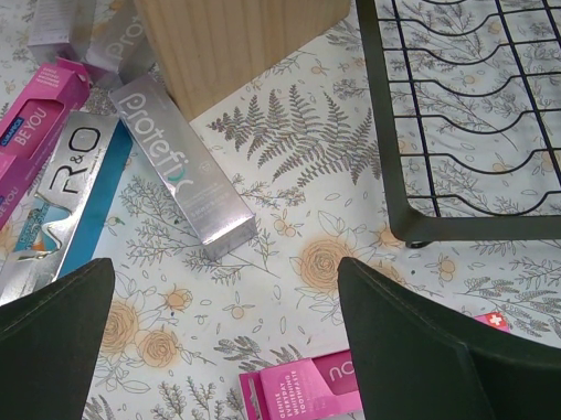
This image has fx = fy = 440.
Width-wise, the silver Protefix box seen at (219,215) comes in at 41 millimeters.
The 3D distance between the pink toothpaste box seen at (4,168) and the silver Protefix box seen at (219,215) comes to 192 millimeters.
